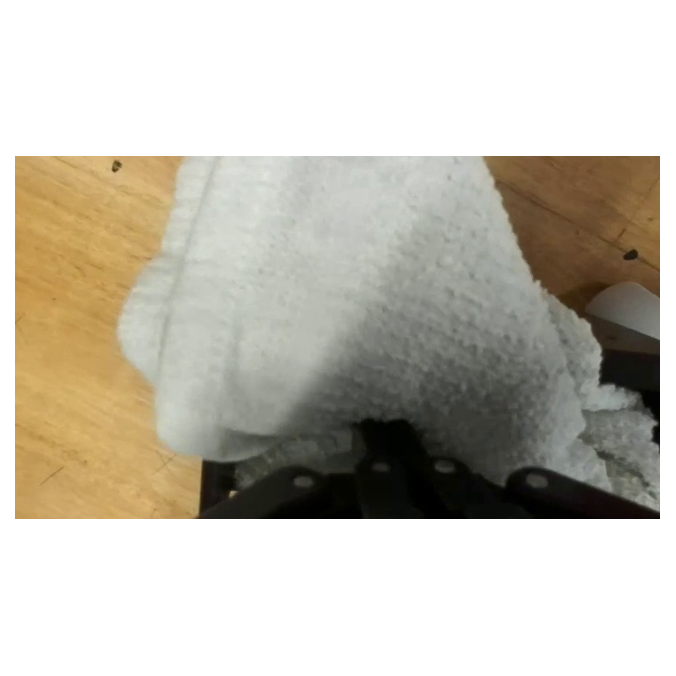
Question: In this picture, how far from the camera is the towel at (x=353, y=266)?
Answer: about 0.143 meters

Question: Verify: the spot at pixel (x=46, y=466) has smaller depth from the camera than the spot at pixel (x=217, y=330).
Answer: nope

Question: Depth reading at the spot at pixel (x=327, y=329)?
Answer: about 0.144 meters

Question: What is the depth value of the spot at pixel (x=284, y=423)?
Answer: about 0.150 meters

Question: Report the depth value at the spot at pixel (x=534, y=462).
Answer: about 0.152 meters

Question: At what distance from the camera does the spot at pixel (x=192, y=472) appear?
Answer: about 0.306 meters

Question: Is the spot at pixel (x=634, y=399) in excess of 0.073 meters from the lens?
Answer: yep

